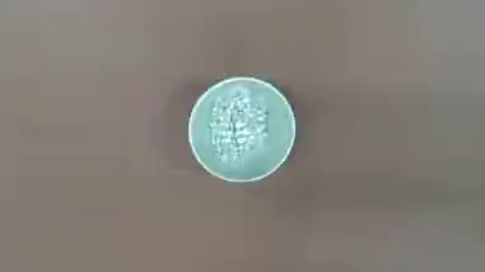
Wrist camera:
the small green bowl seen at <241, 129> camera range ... 0.612 meters
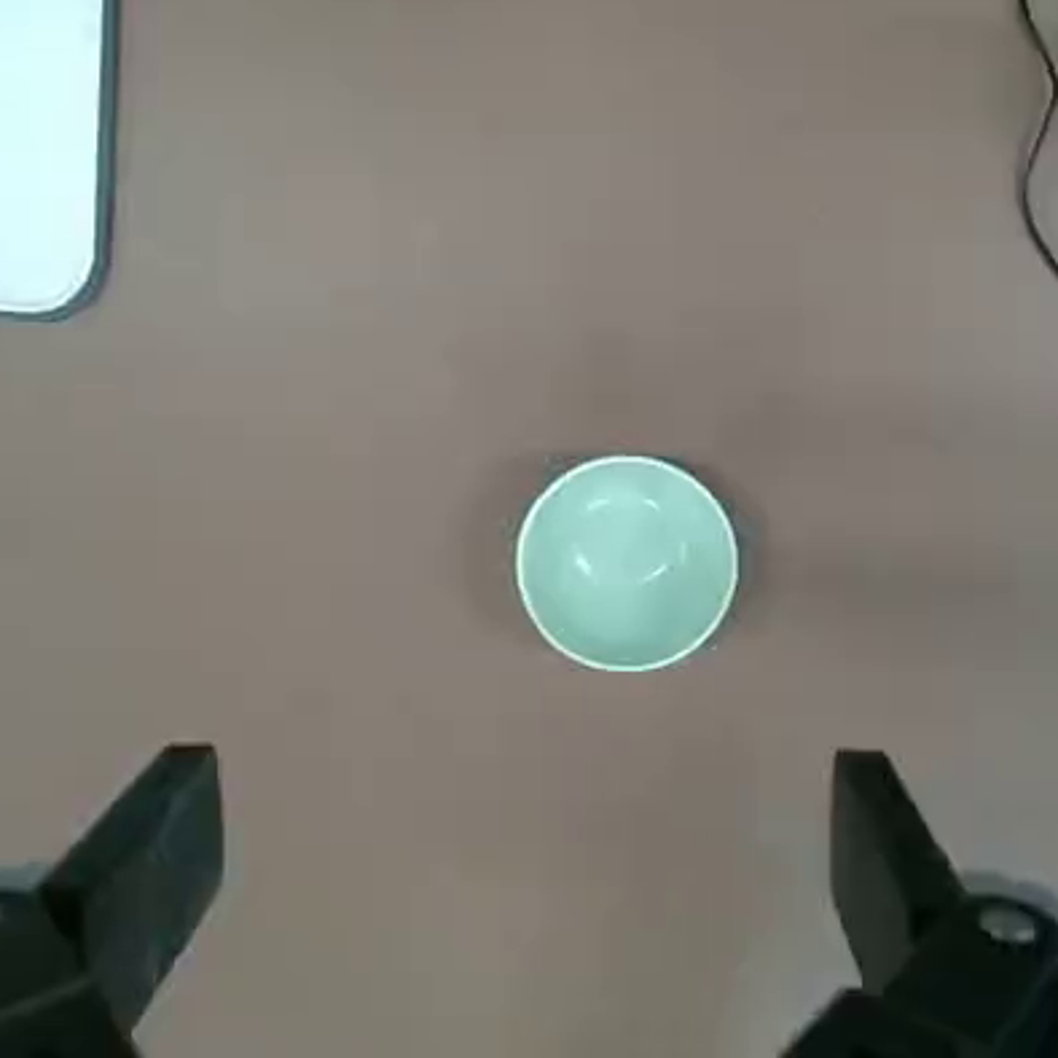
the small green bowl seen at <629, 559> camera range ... 0.616 meters
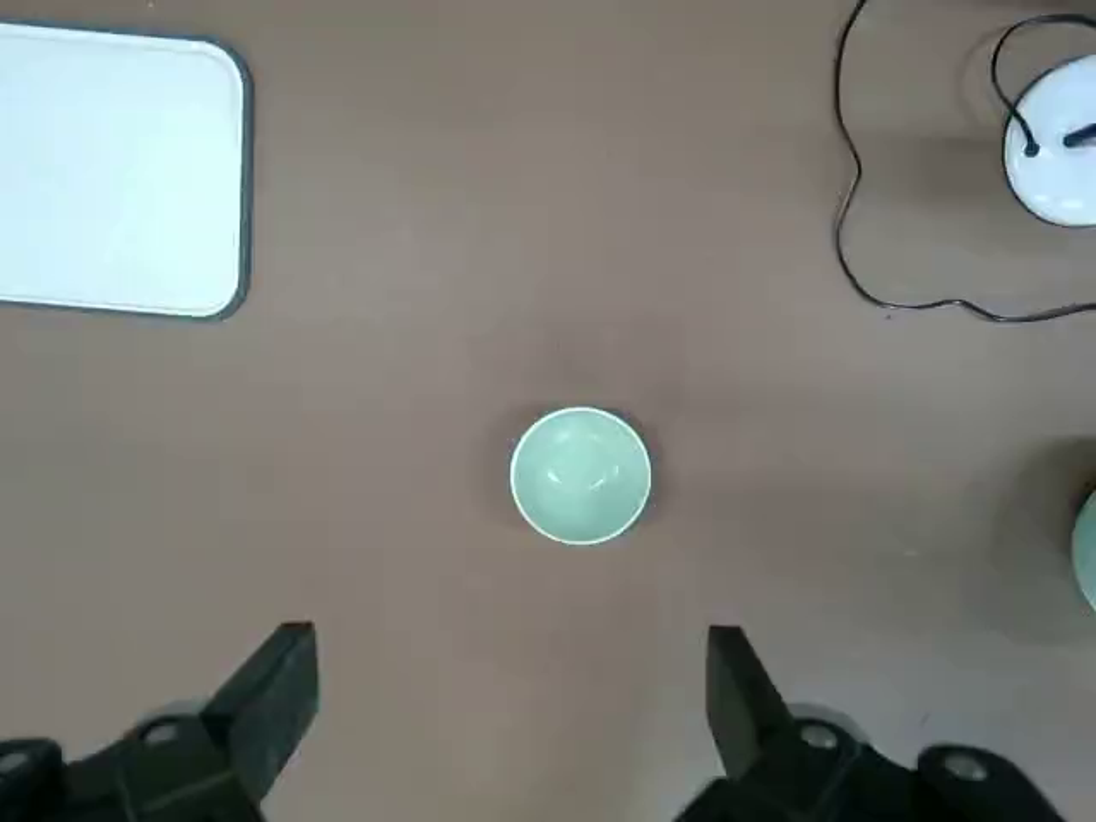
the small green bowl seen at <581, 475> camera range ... 0.618 meters
